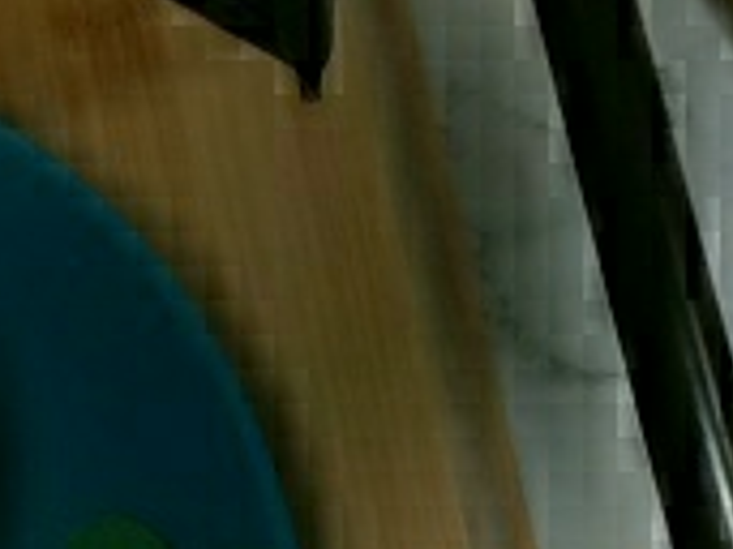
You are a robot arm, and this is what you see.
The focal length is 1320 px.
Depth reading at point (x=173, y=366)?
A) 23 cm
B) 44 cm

A

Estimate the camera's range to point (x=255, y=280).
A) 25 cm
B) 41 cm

A

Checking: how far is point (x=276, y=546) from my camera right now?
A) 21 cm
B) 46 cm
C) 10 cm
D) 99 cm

A

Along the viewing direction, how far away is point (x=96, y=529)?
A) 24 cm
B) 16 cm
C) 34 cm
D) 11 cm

A

